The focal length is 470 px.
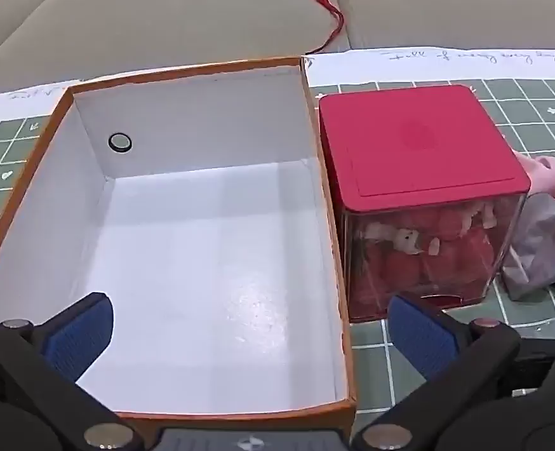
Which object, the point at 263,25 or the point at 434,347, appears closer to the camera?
the point at 434,347

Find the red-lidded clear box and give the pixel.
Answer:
(423, 168)

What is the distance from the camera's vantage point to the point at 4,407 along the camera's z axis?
0.061 m

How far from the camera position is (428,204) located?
0.256 meters

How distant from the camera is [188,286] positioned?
0.371m

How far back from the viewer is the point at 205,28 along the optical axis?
723mm

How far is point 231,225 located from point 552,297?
0.910 feet

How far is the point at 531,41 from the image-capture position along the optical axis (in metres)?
0.629

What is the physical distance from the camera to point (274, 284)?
1.207 ft

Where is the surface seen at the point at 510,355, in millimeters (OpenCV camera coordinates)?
(48, 27, 87)

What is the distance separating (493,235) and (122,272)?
29.0 centimetres

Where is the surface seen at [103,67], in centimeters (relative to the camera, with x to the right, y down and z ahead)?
(-27.0, -24.4, 67.6)

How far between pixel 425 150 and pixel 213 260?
194 millimetres

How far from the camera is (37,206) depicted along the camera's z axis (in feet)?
1.058

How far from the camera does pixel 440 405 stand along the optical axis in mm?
71

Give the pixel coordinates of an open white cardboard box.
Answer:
[185,244]

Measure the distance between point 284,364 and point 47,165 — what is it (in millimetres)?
236

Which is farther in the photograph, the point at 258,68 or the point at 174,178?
the point at 174,178

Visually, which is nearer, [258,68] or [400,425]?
[400,425]
